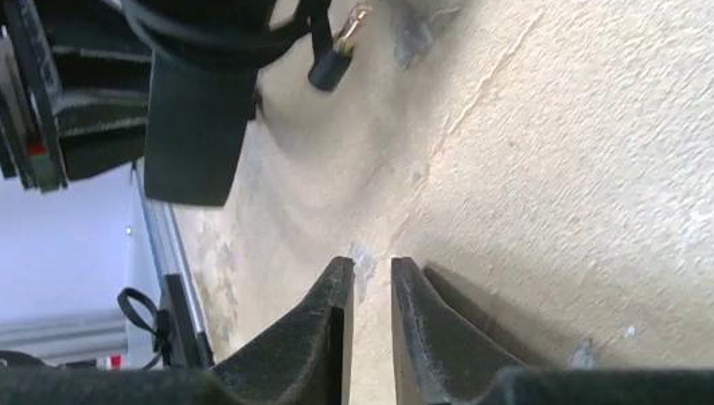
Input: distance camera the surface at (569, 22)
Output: About 10.4cm.
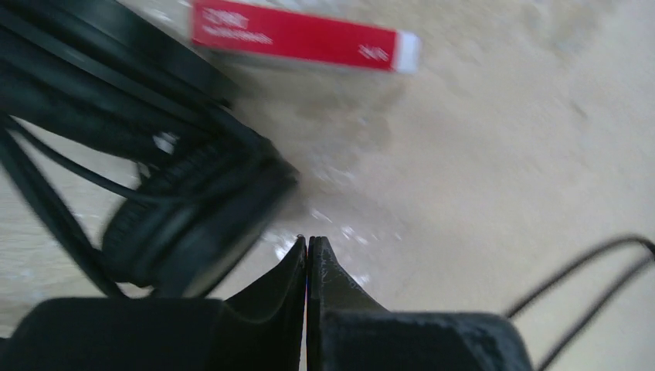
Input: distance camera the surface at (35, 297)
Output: About 15.0cm.
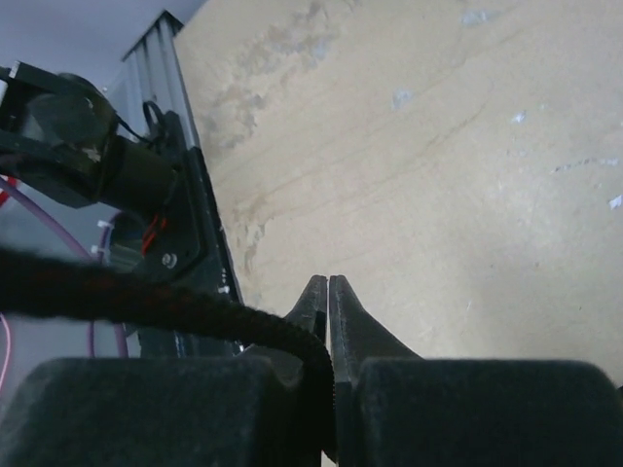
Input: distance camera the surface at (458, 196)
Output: About 24.4cm.
